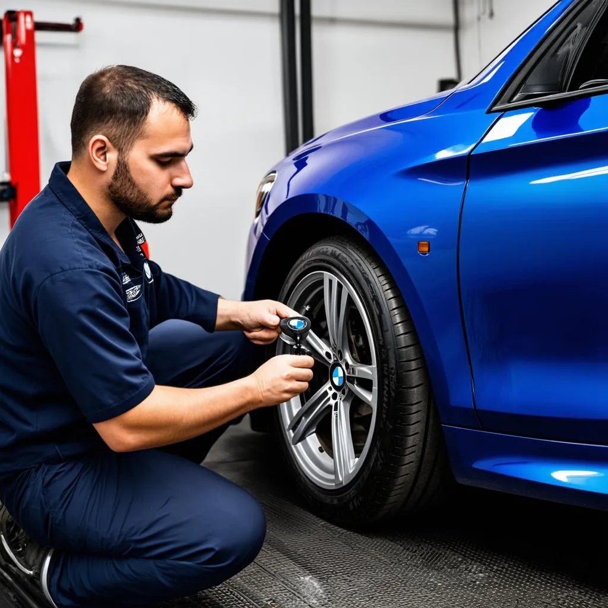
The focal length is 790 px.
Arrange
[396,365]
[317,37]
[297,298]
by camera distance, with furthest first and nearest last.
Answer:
[317,37]
[297,298]
[396,365]

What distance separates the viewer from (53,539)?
1.50 m

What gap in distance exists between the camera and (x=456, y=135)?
168 centimetres

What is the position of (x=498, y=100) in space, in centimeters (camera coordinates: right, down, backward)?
(41, -42, -166)

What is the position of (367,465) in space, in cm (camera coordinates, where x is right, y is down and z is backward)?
(15, 37, -184)

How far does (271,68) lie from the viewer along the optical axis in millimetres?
5004

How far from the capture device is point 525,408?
156 centimetres

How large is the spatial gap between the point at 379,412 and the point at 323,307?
1.47 ft

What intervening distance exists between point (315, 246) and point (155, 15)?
10.3ft

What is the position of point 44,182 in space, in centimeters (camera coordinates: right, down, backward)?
(-144, -67, -440)

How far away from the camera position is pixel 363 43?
17.3ft

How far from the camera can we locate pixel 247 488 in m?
2.24

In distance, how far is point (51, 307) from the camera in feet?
4.40

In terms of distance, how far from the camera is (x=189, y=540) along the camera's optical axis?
1.45 meters

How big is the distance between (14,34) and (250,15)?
162cm

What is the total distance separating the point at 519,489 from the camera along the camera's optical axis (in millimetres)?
1587

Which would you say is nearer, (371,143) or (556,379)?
(556,379)

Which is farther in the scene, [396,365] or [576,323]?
[396,365]

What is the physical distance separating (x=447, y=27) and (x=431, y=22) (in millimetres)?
142

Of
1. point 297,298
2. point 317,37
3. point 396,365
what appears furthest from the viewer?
point 317,37

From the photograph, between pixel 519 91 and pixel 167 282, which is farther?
pixel 167 282

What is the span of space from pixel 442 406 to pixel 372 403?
0.60 feet

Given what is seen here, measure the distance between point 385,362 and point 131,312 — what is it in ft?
1.87
